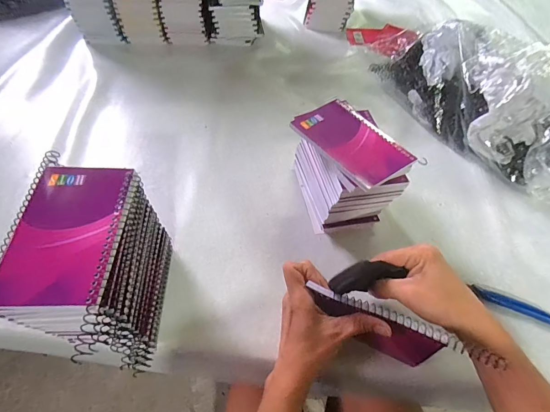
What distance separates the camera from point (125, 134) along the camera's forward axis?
538 mm

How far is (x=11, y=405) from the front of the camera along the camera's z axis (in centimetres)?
92.5

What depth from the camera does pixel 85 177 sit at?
282 mm

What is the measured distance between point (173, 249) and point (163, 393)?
796mm

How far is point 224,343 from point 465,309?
0.241m

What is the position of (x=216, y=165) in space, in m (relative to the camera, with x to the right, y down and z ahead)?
(-0.095, -0.064, 0.516)

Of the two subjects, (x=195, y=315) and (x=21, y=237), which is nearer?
(x=21, y=237)

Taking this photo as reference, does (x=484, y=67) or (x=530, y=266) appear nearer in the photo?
(x=530, y=266)

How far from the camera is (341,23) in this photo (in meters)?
0.750

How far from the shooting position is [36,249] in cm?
23.8

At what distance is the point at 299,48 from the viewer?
0.701 meters

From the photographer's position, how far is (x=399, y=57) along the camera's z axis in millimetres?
576

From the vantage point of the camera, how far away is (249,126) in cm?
56.5

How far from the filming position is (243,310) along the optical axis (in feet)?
1.252

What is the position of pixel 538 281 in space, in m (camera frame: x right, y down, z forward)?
(0.323, 0.093, 0.435)

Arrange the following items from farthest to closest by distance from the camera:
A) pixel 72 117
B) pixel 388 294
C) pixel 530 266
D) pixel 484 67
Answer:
pixel 72 117 > pixel 484 67 > pixel 530 266 > pixel 388 294

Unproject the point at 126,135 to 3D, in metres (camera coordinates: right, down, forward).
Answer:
(-0.252, -0.120, 0.537)

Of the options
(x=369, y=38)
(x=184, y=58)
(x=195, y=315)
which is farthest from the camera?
(x=369, y=38)

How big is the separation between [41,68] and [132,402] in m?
0.947

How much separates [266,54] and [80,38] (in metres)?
0.409

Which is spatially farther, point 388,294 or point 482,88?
point 482,88

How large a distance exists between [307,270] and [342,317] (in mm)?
54

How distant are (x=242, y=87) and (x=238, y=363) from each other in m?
0.481
